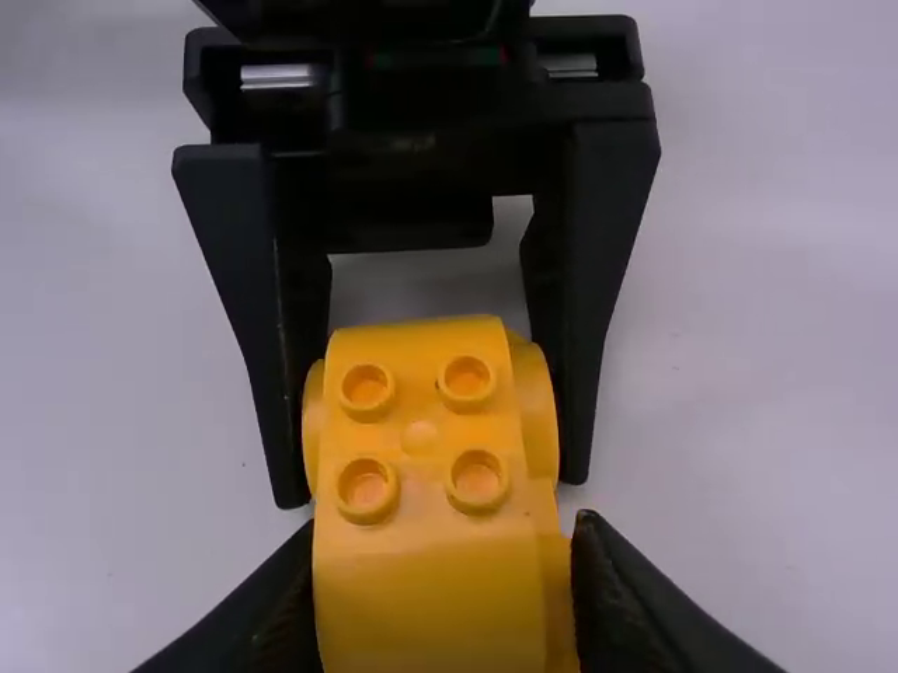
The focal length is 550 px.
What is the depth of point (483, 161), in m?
0.127
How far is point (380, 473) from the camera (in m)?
0.095
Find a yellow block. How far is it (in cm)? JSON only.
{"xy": [441, 554], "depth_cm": 8.8}
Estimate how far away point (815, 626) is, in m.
0.118
